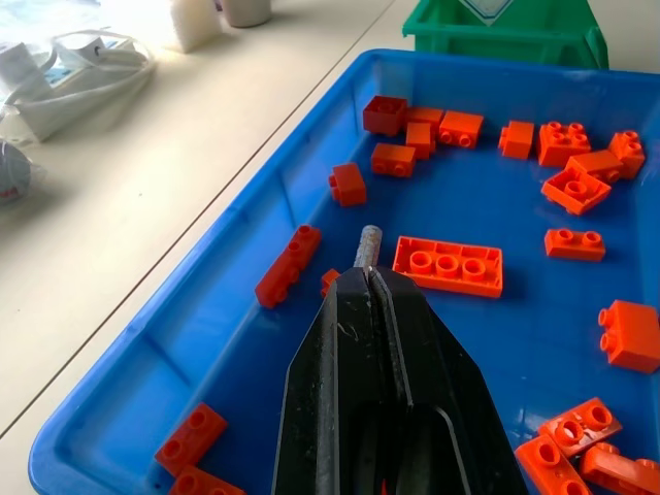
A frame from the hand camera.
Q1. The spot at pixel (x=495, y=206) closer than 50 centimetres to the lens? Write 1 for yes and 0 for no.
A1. 1

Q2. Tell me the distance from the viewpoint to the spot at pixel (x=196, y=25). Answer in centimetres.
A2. 49.2

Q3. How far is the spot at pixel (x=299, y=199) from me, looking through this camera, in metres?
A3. 0.257

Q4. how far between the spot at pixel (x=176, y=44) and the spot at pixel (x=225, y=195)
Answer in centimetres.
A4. 30.1

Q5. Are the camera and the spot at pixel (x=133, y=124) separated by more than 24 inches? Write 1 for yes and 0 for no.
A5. 0

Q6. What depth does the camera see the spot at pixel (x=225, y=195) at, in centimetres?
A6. 30.4

